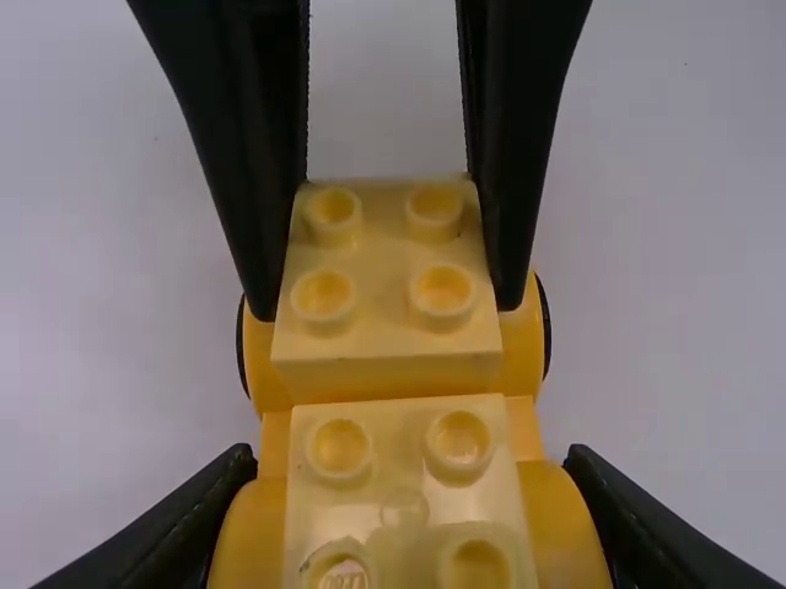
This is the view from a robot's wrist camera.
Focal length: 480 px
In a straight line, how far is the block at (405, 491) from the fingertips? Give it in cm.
2.9 cm.
